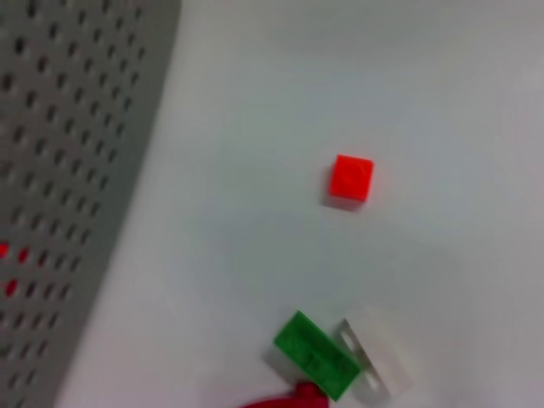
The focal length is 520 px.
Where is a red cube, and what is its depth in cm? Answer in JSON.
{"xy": [350, 178], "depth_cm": 20.9}
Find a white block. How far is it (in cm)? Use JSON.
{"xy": [374, 361], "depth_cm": 19.0}
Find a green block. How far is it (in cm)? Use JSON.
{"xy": [316, 355], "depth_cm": 19.6}
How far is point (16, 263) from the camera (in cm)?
15.1
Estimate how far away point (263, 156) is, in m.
0.224
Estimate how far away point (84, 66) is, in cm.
16.1
